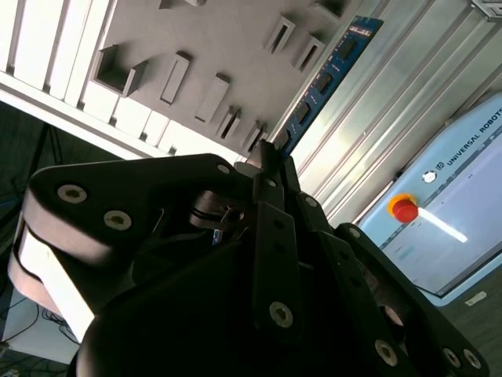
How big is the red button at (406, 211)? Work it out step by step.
Actual size ≈ 3.0 cm
Edge pixels: (396, 202), (414, 219)
Size in the image = √((414 − 396)² + (219 − 202)²) = 25 px
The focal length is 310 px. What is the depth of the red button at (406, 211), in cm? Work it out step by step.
Depth = focal length × actual size / size in the image = 310 × 3.0 / 25 = 37.2 cm
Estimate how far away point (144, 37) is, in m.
0.324
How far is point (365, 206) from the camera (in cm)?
44.3
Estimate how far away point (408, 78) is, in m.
0.352
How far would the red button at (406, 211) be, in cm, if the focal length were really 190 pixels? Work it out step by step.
Depth = focal length × actual size / size in the image = 190 × 3.0 / 25 = 22.8 cm
